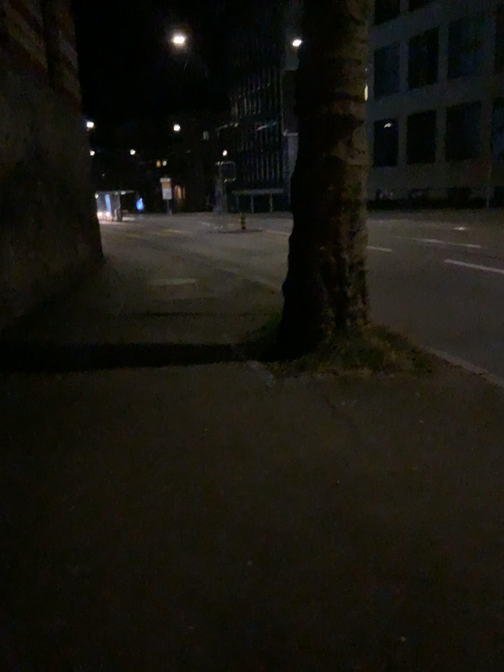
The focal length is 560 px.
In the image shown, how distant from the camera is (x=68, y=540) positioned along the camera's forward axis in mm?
2490

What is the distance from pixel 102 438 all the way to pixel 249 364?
1.66 metres

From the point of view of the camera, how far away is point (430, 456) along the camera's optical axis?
3.24 m

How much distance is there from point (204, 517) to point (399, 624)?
3.33 feet

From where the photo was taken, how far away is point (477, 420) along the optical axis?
3752mm

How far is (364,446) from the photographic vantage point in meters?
3.36

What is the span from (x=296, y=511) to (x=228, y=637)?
84 centimetres

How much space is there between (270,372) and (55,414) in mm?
1692

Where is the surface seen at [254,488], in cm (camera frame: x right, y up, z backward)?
(2, -83, -292)

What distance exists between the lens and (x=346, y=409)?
3861mm

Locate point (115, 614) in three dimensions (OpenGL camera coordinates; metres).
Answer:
(-0.50, -1.04, -2.06)

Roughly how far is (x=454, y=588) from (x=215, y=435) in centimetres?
172

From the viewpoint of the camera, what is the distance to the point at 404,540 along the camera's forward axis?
2.47 meters

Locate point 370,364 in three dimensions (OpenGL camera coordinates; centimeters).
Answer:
(98, -30, -459)

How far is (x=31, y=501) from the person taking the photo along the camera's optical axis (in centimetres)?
282

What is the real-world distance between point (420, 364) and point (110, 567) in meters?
3.18

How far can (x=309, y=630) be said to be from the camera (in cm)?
197

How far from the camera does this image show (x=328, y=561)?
2.33 m
